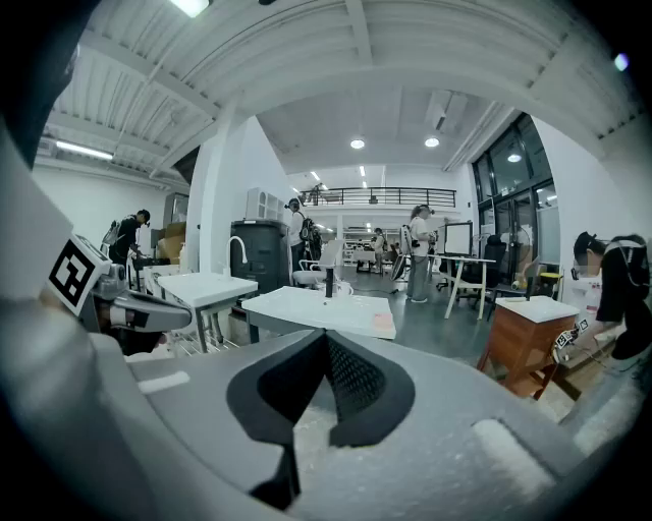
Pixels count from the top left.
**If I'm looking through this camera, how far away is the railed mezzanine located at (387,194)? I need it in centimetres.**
568.1 centimetres

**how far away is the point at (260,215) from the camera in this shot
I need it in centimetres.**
269.2 centimetres

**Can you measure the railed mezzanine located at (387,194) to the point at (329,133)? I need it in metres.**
3.229 metres

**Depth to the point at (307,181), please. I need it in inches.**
262.1 inches

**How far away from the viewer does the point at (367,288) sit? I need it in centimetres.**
291.9 centimetres

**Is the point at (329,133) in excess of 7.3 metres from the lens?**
no

